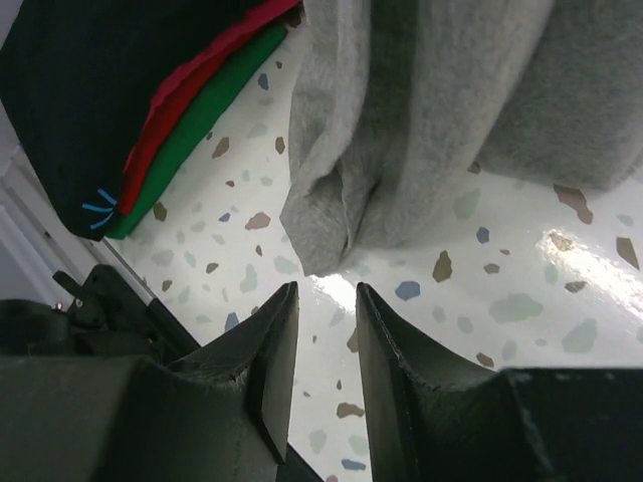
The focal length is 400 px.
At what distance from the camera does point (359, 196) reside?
9.06 inches

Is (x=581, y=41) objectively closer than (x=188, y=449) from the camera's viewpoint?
No

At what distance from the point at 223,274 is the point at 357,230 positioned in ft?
0.389

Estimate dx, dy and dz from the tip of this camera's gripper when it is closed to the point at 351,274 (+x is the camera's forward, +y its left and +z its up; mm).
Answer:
(118, -16, -1)

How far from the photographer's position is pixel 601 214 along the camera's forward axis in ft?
0.703

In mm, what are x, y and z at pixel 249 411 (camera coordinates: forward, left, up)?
(64, 13, -27)

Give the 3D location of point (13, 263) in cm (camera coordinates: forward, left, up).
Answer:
(41.3, 33.4, -1.7)

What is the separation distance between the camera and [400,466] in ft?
0.226

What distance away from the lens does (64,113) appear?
0.279m

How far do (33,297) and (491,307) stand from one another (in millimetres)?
426

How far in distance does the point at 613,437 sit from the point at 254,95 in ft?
1.076

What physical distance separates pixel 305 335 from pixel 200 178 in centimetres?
15.9

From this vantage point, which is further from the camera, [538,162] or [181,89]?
[181,89]

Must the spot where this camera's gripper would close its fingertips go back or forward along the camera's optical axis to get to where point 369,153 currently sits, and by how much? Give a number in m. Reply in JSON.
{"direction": "forward", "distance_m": 0.057}

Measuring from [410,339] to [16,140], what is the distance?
0.502 metres

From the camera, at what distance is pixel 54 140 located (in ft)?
0.953

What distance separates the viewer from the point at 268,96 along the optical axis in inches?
12.26

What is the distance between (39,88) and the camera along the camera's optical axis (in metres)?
0.307

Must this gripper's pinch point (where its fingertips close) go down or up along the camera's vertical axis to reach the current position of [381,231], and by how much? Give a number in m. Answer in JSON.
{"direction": "up", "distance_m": 0.028}

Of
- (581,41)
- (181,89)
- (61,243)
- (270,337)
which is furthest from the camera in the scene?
(61,243)

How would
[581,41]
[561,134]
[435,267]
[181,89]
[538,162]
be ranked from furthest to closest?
1. [181,89]
2. [435,267]
3. [538,162]
4. [561,134]
5. [581,41]

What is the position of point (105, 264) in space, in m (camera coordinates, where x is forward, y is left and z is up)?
(0.354, 0.202, -0.016)

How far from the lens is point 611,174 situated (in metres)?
0.193

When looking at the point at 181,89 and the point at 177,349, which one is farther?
the point at 177,349

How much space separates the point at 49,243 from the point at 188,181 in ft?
0.599

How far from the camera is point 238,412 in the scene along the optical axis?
57 millimetres

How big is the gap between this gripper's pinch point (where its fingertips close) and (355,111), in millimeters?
73
